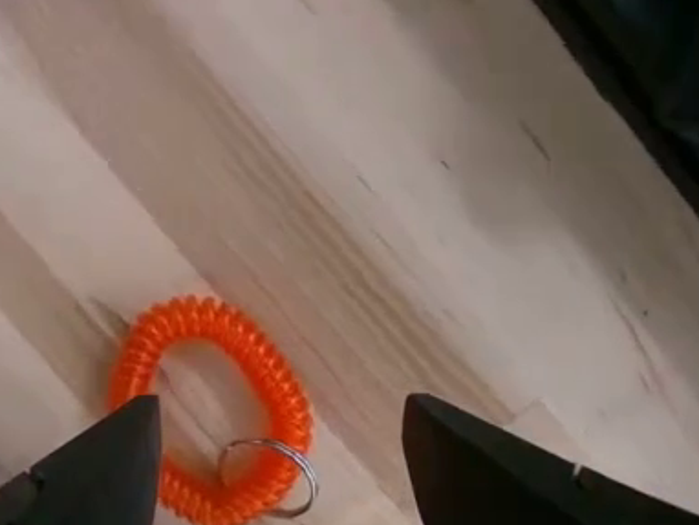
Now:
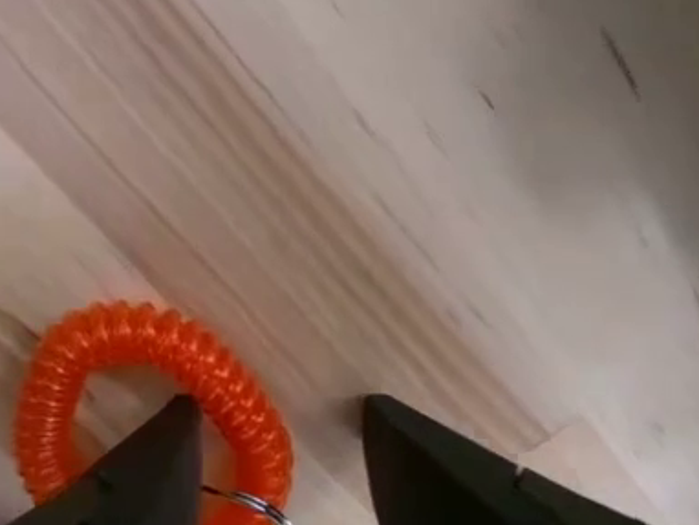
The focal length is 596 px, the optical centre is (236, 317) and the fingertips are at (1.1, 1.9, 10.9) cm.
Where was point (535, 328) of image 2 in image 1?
[496, 329]
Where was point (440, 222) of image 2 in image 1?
[420, 249]
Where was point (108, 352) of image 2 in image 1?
[179, 335]
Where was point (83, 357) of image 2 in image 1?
[160, 340]
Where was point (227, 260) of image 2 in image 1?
[268, 274]
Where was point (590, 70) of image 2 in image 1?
[516, 149]
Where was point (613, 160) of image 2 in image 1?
[540, 207]
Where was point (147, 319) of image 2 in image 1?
[209, 309]
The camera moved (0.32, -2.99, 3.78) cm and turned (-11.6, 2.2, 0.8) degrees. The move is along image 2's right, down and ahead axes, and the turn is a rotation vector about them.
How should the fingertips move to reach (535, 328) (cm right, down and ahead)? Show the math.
In image 1: (496, 329)
Lens distortion: small
With the camera's turn undone = (496, 329) rotated by (11.6, -2.2, -0.8) degrees = (473, 204)
Shift in y = 204 - 328 = -124 px
Pixels from centre = 204 - 317 = -113 px
Depth = (focal length × move down - pixels from centre × move ahead) / shift = (596 × (-2.99) - (-113) × 3.78) / (-124) = (-1782.04 - (-427.14)) / (-124) = -1354.9 / (-124) = 10.9 cm
Right of the camera = (x - centre x) × depth / focal length = (535 - 236) × 10.9 / 596 = 5.5 cm
Down from the camera = (y - centre y) × depth / focal length = (328 - 317) × 10.9 / 596 = 0.2 cm
Offset = (right, down, depth) - fingertips = (5.5, 0.2, 10.9) - (1.1, 1.9, 10.9) = (4.4, -1.7, 0.0) cm
Between the fingers? maybe
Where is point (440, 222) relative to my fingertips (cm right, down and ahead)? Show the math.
In image 1: (420, 249)
Lens distortion: small
With the camera's turn undone = (420, 249) rotated by (11.6, -2.2, -0.8) degrees = (401, 121)
Shift in y = 121 - 222 = -101 px
Pixels from centre = 121 - 317 = -196 px
Depth = (focal length × move down - pixels from centre × move ahead) / shift = (596 × (-2.99) - (-196) × 3.78) / (-101) = (-1782.04 - (-740.88)) / (-101) = -1041.16 / (-101) = 10.3 cm
Right of the camera = (x - centre x) × depth / focal length = (440 - 236) × 10.3 / 596 = 3.5 cm
Down from the camera = (y - centre y) × depth / focal length = (222 - 317) × 10.3 / 596 = -1.6 cm
Offset = (right, down, depth) - fingertips = (3.5, -1.6, 10.3) - (1.1, 1.9, 10.9) = (2.4, -3.5, -0.6) cm
Between the fingers? no
